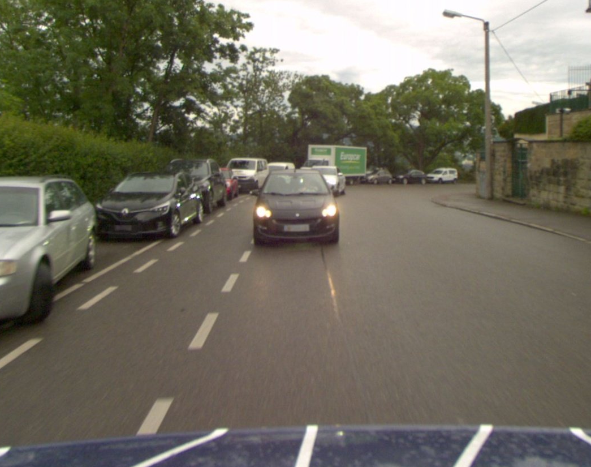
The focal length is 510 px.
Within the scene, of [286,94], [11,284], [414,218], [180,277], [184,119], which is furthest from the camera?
[286,94]

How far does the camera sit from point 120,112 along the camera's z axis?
25883 millimetres

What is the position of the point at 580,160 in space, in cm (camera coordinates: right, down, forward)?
(857, -220, 1501)

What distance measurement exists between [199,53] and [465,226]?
17.0 meters

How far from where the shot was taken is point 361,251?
9.77m

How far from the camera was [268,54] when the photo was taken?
137 ft

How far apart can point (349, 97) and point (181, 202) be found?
39705mm

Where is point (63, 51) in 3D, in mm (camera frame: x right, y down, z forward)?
(-11141, -8744, 24194)

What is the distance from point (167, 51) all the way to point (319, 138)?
76.3 feet

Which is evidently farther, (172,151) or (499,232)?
(172,151)

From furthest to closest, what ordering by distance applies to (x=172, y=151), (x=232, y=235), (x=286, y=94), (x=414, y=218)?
(x=286, y=94)
(x=172, y=151)
(x=414, y=218)
(x=232, y=235)

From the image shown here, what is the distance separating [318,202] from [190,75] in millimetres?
18001

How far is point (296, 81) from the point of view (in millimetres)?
47101

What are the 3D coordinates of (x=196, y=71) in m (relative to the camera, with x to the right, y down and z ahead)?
(-5.18, -8.49, 26.27)

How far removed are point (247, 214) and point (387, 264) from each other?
9109mm

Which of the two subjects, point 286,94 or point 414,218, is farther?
point 286,94

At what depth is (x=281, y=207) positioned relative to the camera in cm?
967

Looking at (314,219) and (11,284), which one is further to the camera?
(314,219)

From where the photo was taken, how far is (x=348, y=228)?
12825 millimetres

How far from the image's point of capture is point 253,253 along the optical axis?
986 centimetres

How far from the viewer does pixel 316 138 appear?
47853 millimetres

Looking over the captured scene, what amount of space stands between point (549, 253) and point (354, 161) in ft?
117

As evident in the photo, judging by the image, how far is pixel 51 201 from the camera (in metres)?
6.77
